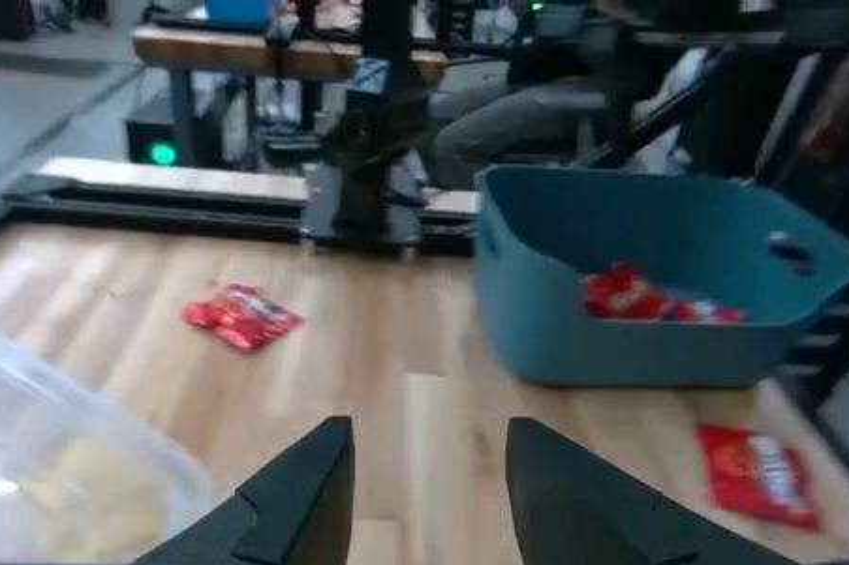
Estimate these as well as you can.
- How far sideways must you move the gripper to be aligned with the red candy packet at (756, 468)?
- 25.0 centimeters right, roughly.
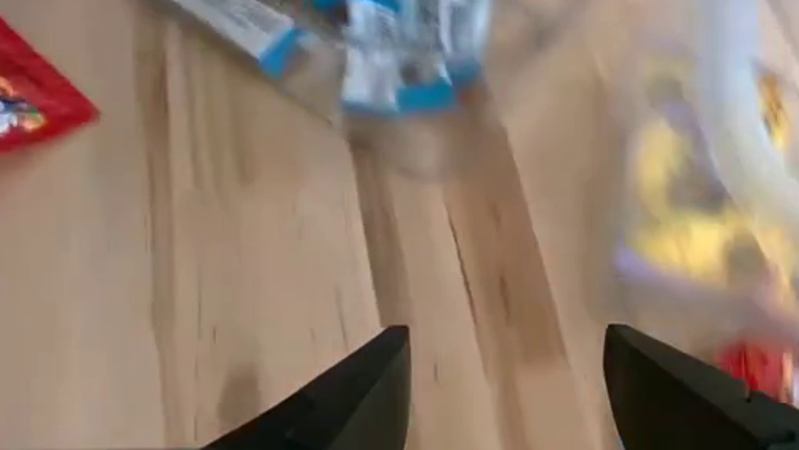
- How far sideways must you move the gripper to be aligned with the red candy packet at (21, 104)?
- 22.1 centimeters left, roughly.
